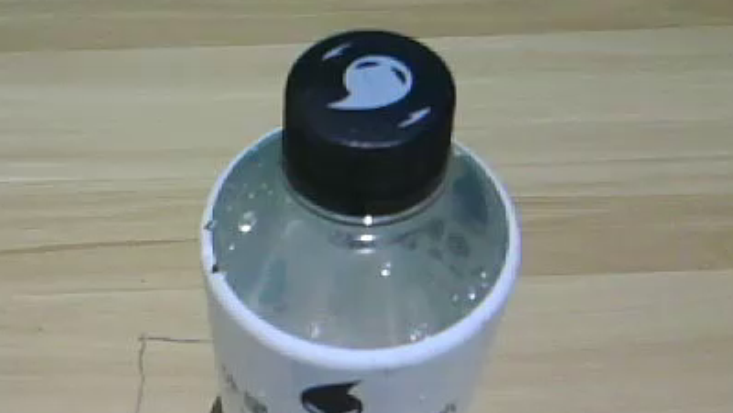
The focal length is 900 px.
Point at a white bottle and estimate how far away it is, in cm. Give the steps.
Position in the image: (358, 344)
Endpoints: (202, 255), (483, 356)
Span in pixels = sqrt((483 - 202)^2 + (356 - 255)^2) = 299 px
Physical span: about 5.9 cm
Depth = focal length * physical span / span in pixels = 900 * 5.9 / 299 = 17.8 cm
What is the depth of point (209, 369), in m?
0.336
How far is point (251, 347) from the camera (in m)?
0.176
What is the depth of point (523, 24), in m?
0.438
